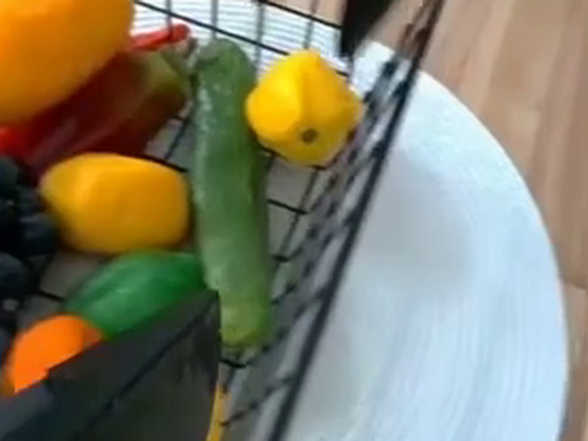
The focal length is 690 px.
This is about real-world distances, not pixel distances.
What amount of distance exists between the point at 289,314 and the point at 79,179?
114mm

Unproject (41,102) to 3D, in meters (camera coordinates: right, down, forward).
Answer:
(-0.111, -0.053, 0.316)

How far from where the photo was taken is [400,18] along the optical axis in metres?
0.429

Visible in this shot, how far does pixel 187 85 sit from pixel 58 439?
0.307 metres

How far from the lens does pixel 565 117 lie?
1.327 ft

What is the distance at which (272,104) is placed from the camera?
0.321 metres

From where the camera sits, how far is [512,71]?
419mm

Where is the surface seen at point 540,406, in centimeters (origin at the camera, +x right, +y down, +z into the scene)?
(11.9, 9.0, 32.3)

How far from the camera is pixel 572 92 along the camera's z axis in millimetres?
414

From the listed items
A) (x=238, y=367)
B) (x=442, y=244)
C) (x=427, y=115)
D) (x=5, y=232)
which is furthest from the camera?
(x=427, y=115)

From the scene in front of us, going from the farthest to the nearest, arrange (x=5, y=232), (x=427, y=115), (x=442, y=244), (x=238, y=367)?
(x=427, y=115)
(x=442, y=244)
(x=238, y=367)
(x=5, y=232)

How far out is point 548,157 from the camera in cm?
39.0

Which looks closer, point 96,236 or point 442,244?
point 96,236

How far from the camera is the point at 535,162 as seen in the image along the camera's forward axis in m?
0.388

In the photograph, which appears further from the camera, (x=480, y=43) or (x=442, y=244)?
(x=480, y=43)

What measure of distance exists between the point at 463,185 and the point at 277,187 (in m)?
0.104

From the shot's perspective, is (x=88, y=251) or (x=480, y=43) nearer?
(x=88, y=251)

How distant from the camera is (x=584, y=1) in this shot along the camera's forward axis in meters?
0.451

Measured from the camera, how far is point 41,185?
0.308 m

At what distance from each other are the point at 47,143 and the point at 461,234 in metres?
0.210

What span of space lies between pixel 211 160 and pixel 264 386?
108mm

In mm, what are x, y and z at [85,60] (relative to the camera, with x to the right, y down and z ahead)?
(-95, -74, 324)

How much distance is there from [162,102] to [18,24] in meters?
0.073
